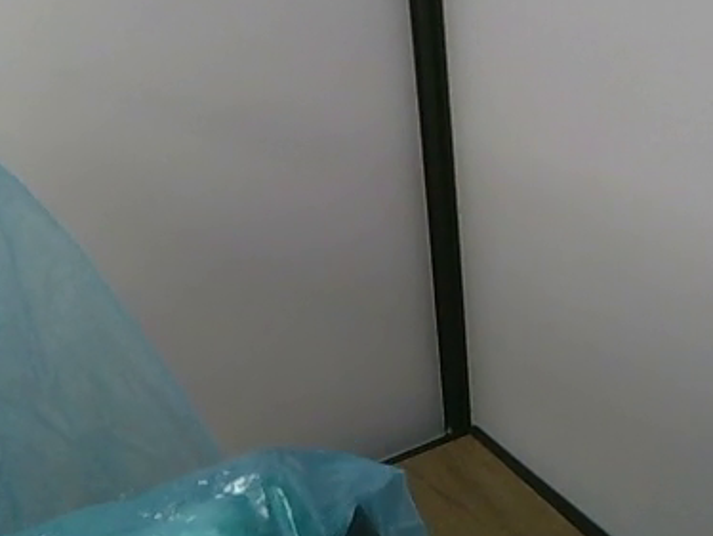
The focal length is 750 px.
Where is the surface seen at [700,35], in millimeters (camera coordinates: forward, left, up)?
(583, -260, 177)

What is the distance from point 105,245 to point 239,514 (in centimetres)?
77.8

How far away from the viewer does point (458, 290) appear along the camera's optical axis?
102.2 centimetres

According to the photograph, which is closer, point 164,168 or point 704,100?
point 704,100

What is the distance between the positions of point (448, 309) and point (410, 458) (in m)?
0.207

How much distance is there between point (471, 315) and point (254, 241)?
1.039 feet

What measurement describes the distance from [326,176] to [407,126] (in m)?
0.121

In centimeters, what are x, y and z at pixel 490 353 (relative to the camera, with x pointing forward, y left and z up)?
(99.9, -17.5, -11.3)

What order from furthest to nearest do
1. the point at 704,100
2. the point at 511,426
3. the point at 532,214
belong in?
1. the point at 511,426
2. the point at 532,214
3. the point at 704,100

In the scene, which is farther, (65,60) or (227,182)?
(227,182)

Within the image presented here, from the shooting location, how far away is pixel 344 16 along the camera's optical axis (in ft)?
2.789

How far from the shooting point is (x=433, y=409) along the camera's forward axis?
1107 millimetres

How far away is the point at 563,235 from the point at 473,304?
231mm

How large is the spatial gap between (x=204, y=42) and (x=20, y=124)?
21.2 cm

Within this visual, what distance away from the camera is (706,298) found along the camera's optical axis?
654 millimetres

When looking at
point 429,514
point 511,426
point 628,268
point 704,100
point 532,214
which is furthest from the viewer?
point 511,426

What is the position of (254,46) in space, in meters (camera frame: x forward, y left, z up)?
(0.812, 0.113, 0.244)

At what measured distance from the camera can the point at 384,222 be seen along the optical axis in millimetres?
965

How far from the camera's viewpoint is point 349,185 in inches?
36.34

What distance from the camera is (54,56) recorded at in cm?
72.0

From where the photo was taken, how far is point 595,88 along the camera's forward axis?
0.696 metres

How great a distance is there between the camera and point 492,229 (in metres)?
0.911
